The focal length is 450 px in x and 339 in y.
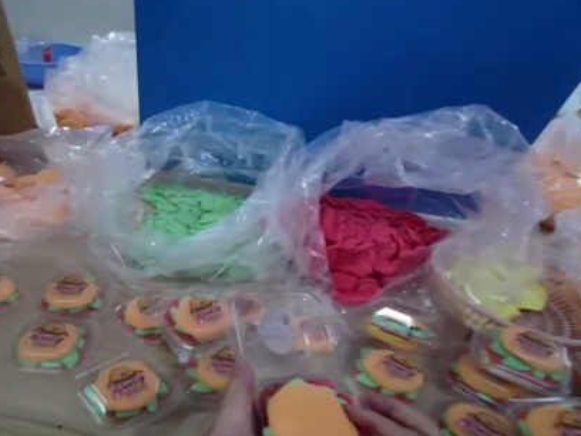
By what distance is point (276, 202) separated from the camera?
1.761 ft

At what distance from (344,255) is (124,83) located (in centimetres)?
55.5

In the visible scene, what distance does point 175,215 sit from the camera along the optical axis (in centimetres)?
66.1

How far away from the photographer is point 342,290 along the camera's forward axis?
1.929ft

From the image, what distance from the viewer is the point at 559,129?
2.992 ft

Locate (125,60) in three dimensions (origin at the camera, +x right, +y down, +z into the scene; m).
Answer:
(-0.289, -0.363, 0.740)

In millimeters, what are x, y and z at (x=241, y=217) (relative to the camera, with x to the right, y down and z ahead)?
(-61, -1, 515)

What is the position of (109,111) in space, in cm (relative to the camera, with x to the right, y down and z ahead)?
(-34.5, -26.8, 80.0)

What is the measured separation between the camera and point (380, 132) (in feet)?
1.599

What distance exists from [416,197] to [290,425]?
54.1 centimetres

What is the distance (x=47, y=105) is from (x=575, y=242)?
963 mm

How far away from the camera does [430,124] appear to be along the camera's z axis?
0.472 m

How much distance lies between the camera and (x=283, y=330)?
0.362 meters

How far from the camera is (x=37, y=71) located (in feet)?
2.796

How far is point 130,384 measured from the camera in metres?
0.377

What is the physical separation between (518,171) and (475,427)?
0.343 meters
